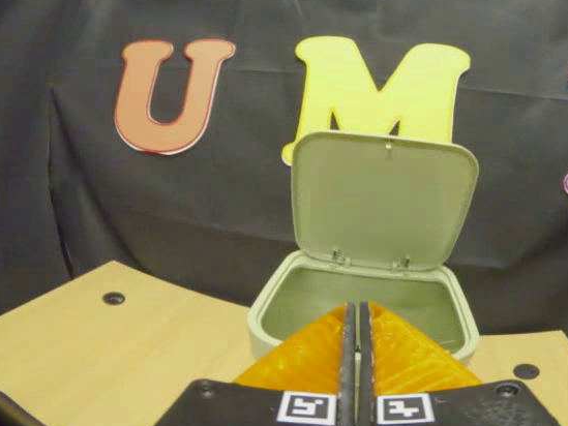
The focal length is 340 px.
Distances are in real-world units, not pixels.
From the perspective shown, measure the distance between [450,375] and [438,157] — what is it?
0.290 meters

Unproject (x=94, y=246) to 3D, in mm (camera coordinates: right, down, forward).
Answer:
(-573, 136, 862)

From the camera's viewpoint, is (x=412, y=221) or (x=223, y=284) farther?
(x=223, y=284)

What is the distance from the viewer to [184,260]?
0.759 meters

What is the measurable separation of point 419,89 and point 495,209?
291 millimetres

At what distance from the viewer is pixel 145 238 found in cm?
77.4

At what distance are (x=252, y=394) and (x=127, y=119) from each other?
77.6 cm

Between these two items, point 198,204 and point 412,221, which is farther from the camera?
point 198,204

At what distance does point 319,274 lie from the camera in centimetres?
40.1

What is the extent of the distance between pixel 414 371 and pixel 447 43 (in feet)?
2.025

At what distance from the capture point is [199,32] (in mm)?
619

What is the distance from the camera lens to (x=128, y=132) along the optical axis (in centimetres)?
70.2

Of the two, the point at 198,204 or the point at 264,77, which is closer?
the point at 264,77

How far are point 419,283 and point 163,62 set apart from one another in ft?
2.337

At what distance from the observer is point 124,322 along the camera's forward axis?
24.17 inches

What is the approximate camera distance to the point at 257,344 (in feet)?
0.866

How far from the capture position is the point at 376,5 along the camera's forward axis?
50.5 centimetres

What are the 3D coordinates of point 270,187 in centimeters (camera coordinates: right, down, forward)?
(-2.7, -5.6, 65.6)

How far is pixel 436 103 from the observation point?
0.514 meters

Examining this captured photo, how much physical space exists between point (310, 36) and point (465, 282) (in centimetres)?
64.0

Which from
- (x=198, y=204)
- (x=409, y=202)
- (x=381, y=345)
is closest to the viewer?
(x=381, y=345)

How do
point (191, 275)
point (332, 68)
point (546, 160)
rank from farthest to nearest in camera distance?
point (191, 275)
point (332, 68)
point (546, 160)

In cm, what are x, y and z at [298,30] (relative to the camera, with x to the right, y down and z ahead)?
(1.1, -41.1, 56.9)
